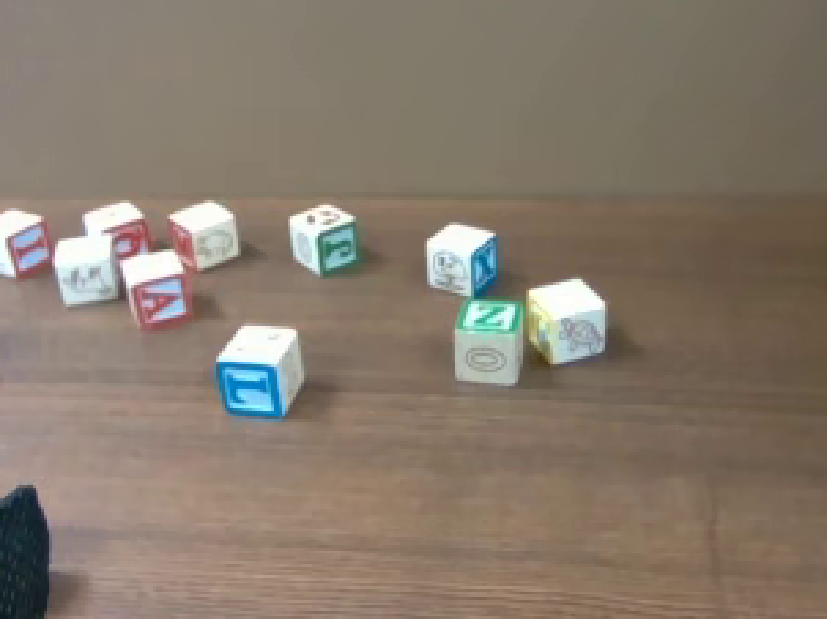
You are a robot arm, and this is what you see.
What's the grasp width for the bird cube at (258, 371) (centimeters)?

3.9

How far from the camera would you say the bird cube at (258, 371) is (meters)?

0.409

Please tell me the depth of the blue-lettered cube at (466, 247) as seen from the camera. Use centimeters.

50.7

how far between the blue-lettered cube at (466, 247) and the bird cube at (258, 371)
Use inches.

5.8

